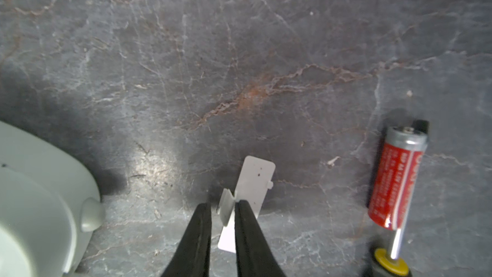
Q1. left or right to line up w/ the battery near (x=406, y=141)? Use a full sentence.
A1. Measured against the claw, the battery near (x=406, y=141) lies right.

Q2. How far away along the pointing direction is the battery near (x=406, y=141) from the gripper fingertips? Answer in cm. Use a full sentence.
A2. Counting only the direction the gripper points, the battery near (x=406, y=141) is ahead of the jaw tips by 0.9 cm.

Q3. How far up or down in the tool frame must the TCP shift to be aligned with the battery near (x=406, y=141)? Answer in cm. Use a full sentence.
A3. The up/down move of the end effector in its own frame that lines it up with the battery near (x=406, y=141) is 3.8 cm up.

